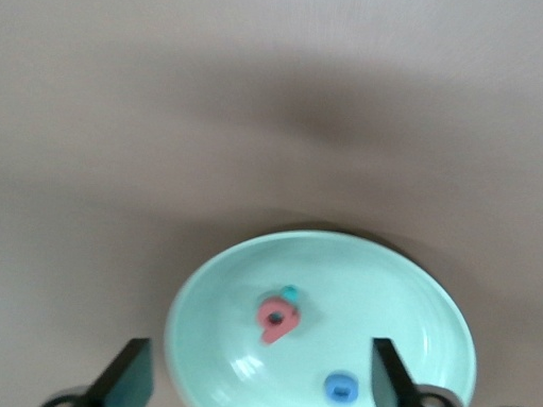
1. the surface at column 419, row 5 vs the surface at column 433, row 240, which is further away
surface at column 433, row 240
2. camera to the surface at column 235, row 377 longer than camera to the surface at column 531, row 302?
Yes.
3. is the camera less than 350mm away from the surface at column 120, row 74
Yes.
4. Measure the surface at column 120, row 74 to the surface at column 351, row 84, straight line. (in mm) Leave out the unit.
136
